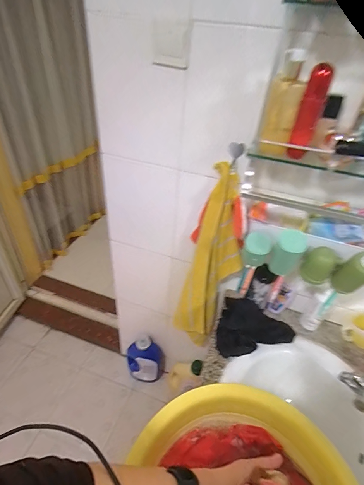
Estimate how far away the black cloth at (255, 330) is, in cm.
82.0
